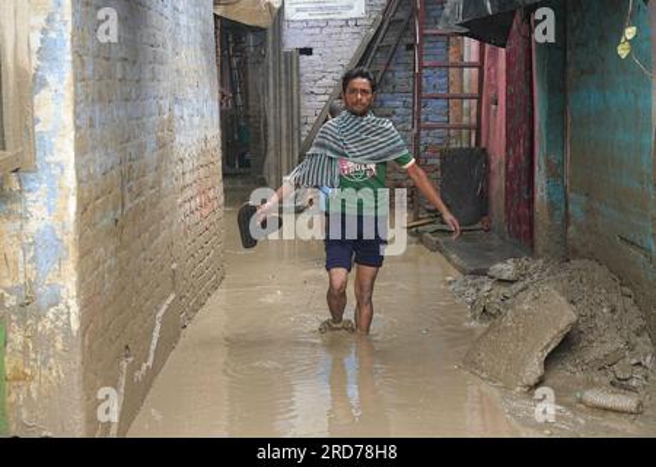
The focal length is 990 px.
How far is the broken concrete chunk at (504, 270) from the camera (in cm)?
723.4
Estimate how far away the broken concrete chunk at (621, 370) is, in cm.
511.3
